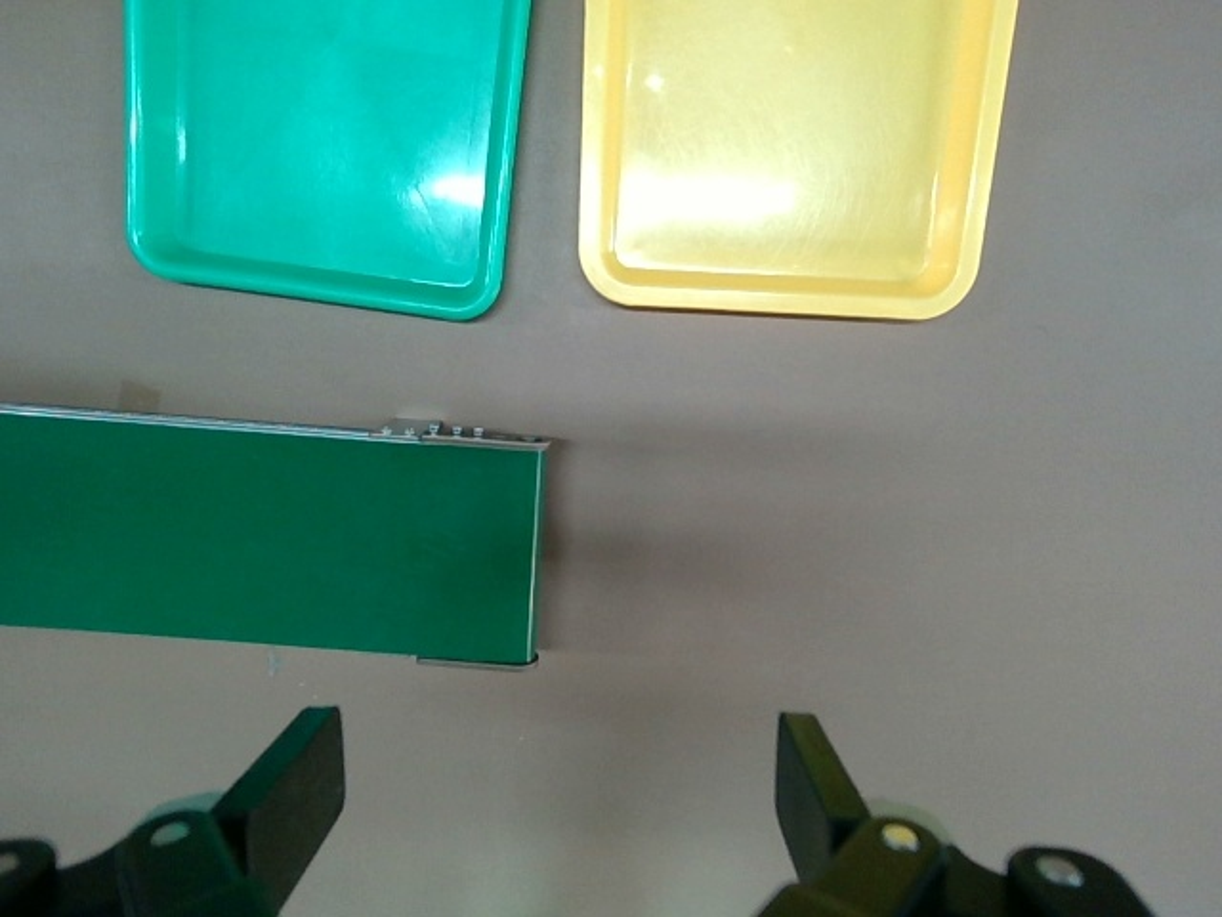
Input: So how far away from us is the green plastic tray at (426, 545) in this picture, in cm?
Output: 48.8 cm
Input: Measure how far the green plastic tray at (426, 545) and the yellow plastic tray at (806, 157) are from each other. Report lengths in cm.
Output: 36.3 cm
